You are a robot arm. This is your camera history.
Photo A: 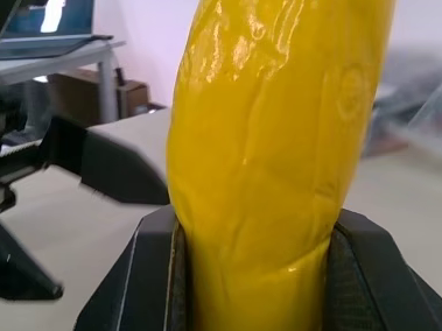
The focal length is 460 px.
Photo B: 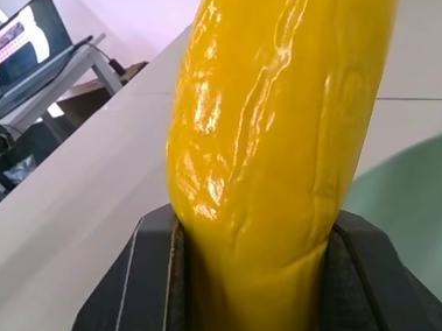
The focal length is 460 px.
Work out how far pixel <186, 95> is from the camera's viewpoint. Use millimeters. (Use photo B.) 77 millimetres
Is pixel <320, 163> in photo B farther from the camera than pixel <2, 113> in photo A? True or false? false
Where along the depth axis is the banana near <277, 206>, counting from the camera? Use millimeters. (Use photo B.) 69 millimetres
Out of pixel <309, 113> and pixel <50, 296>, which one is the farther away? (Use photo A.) pixel <50, 296>
